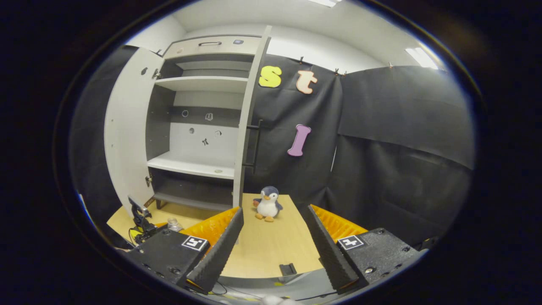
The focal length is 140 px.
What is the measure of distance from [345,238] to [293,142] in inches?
41.81

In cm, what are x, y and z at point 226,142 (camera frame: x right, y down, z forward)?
(-26.4, -8.5, 77.2)

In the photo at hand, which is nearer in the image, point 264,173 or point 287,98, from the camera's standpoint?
point 287,98

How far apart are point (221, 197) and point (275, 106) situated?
32.60 inches

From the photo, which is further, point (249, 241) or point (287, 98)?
point (287, 98)

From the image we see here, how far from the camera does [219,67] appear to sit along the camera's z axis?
0.568 meters

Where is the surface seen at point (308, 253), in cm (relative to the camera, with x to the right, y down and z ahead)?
(18.8, 56.2, 49.5)

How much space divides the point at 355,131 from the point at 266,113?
74.0cm

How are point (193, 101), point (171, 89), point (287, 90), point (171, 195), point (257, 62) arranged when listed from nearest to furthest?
point (257, 62) < point (171, 89) < point (171, 195) < point (193, 101) < point (287, 90)

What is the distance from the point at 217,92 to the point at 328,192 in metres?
1.351

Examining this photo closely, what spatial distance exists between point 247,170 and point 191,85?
2.720 feet

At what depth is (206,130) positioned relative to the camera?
0.727m

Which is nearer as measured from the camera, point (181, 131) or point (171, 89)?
point (171, 89)

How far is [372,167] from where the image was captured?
0.786 m

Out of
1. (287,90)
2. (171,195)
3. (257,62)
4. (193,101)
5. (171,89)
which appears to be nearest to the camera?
(257,62)

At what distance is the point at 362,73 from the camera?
2.437 ft

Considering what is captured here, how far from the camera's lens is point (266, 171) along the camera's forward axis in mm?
1136

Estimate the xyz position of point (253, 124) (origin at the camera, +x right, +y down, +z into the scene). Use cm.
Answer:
(-13.9, -27.1, 100.6)

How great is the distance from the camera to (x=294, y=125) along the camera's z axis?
1064mm

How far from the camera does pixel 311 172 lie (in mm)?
1198

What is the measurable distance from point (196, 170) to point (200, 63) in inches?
24.74

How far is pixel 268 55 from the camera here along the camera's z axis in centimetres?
85.1

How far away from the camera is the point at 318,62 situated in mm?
931
